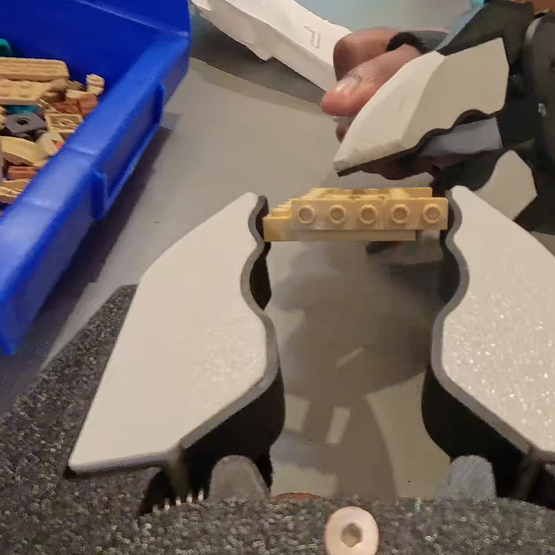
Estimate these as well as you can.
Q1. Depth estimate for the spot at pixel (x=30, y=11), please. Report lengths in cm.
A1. 26.1 centimeters

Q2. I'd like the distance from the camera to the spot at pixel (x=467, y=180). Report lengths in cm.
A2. 17.0 centimeters

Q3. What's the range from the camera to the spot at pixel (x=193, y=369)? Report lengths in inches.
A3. 3.1 inches

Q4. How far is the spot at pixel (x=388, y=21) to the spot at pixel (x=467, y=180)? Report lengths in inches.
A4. 29.1 inches

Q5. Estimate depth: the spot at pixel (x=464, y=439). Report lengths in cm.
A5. 6.9 centimeters

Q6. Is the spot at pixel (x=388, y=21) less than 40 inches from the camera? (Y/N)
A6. Y

